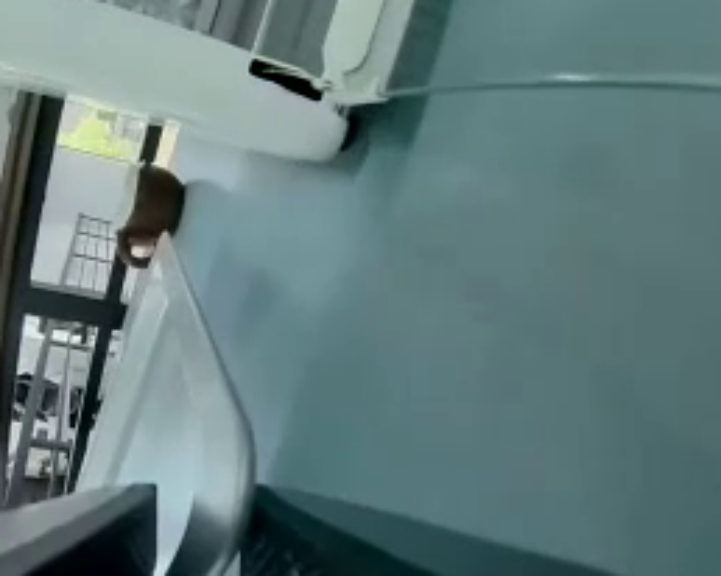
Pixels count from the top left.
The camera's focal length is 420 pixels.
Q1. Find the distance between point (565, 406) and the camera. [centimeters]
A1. 10.0 cm

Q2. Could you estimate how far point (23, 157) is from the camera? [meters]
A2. 0.510 m

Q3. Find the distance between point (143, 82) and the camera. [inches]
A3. 4.3 in

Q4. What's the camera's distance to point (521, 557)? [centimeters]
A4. 9.7 cm

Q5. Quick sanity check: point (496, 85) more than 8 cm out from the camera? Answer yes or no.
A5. Yes

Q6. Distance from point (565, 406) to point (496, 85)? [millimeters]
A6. 93 mm

